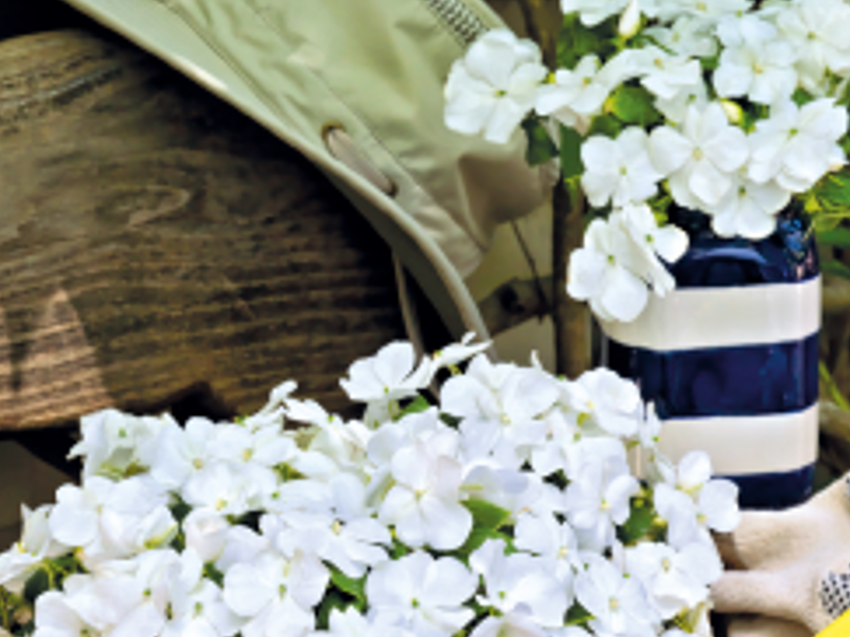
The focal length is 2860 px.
Query: What's the distance to the white flower cluster at pixel x=390, y=624 from the camera position (cm)? Reply in plain English.
Result: Its depth is about 96 centimetres.
Query: How far is the beige sun hat at pixel x=313, y=54 located from the white flower cluster at pixel x=390, y=624 (cm)? Reply in plain English.
Result: About 42 centimetres, straight-line.
Query: I'm curious how wide the navy and white striped vase at pixel x=736, y=358 is. In cm, please. Reply in plain English.
Result: Around 9 centimetres, I'd say.
Query: What's the camera depth reading for the beige sun hat at pixel x=313, y=54 (cm)? Reply in plain English.
Result: It's roughly 129 centimetres from the lens.
